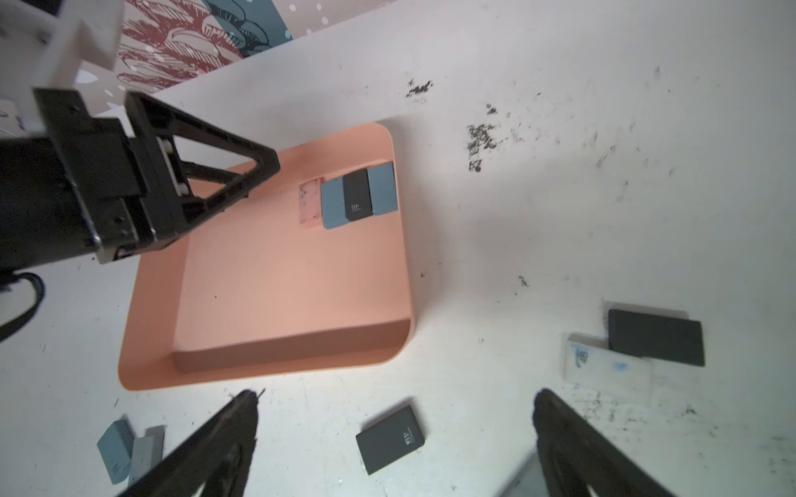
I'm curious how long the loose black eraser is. The longest side of the loose black eraser is approximately 0.047 m.
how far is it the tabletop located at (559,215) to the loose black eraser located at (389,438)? The estimated distance from the loose black eraser to the tabletop is 0.201 m.
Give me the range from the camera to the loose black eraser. The depth at the loose black eraser is 0.198 m.
